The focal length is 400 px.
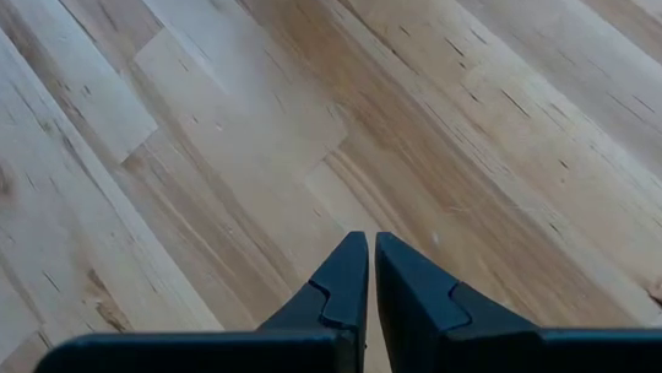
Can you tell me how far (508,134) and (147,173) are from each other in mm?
208

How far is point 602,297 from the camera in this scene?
0.619 ft

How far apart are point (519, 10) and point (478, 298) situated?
0.199 m

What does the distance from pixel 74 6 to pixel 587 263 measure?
34.7 cm

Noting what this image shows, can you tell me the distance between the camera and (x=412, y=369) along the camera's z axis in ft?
0.244

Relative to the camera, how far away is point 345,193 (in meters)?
0.219

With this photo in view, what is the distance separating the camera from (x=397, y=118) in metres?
0.218

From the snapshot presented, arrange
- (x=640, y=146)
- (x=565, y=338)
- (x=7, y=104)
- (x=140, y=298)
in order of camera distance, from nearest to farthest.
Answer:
(x=565, y=338) < (x=640, y=146) < (x=140, y=298) < (x=7, y=104)

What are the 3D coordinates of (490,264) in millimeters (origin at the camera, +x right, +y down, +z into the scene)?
(81, 39, 200)

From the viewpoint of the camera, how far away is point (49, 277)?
247 millimetres

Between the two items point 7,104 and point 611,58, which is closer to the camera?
point 611,58

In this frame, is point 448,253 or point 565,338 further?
point 448,253

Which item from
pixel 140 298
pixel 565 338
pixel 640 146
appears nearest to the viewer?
pixel 565 338

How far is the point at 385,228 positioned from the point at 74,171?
19.9cm

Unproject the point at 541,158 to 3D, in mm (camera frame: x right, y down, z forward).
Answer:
(108, -14, 202)

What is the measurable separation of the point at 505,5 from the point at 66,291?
1.003 ft

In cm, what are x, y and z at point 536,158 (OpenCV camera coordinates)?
(10.6, -1.4, 20.2)

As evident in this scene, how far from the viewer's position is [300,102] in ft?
0.755

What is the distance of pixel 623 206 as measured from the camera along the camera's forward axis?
7.55 inches

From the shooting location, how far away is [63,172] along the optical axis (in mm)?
254

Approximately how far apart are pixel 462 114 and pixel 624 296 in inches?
4.60

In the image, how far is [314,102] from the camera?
228mm

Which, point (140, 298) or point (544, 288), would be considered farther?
point (140, 298)
